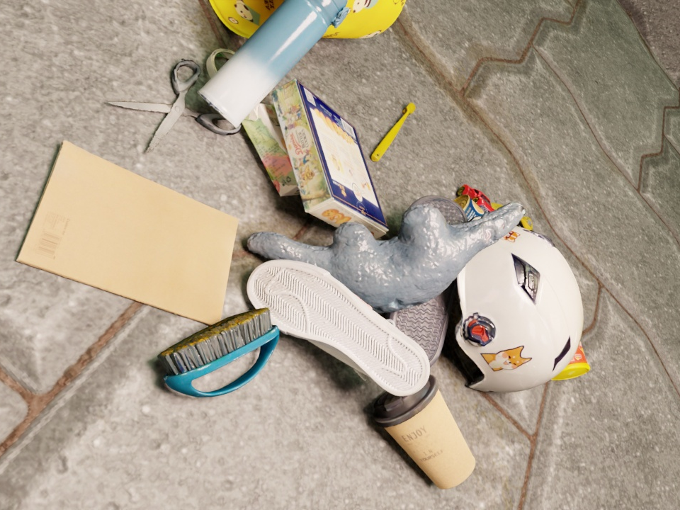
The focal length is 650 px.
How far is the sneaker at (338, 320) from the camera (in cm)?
77.8
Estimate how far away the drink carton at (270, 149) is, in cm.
87.9
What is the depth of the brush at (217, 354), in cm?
69.0
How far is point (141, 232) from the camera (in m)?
0.70
